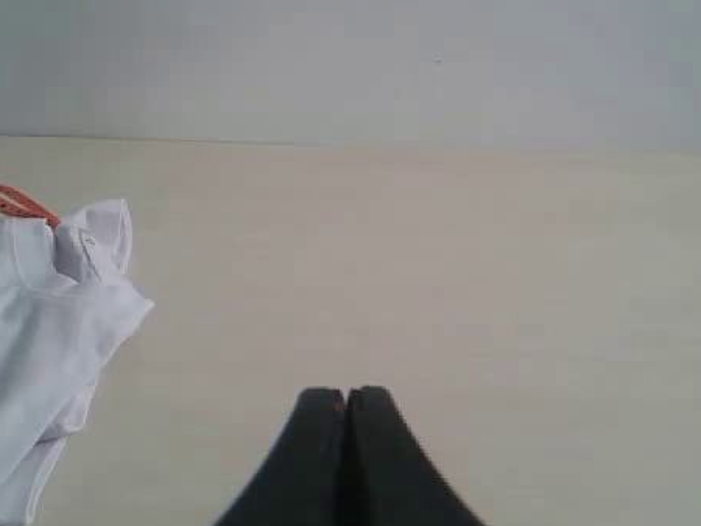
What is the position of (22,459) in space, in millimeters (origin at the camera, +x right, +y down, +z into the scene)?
(-152, 91, 361)

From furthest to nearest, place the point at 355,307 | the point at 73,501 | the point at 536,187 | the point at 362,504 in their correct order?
the point at 536,187 > the point at 355,307 > the point at 73,501 > the point at 362,504

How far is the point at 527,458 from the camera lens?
14.78 inches

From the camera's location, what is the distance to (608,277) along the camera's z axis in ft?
1.677

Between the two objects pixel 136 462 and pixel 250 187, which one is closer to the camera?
pixel 136 462

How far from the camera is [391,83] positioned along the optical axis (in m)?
0.647

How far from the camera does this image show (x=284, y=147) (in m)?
0.669

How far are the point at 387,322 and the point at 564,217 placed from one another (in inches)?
7.75

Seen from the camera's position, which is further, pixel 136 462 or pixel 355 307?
pixel 355 307

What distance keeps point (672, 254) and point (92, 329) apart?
386 millimetres

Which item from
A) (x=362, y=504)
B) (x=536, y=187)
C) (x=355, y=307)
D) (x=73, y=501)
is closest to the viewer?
(x=362, y=504)

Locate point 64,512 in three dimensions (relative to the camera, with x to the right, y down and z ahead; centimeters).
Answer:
(-12.3, 10.8, 33.7)

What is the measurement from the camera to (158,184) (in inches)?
23.55

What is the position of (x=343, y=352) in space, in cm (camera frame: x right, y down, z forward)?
(-0.4, 5.0, 43.4)

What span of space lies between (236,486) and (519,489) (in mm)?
130

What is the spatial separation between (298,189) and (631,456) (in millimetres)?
322

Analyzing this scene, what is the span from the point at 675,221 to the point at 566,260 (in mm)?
114

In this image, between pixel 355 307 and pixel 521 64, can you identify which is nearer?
pixel 355 307

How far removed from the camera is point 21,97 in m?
0.657

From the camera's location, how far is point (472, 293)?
1.604 ft

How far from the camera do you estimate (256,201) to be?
22.88 inches

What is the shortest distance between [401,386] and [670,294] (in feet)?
0.661

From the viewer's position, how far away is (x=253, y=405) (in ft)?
1.300
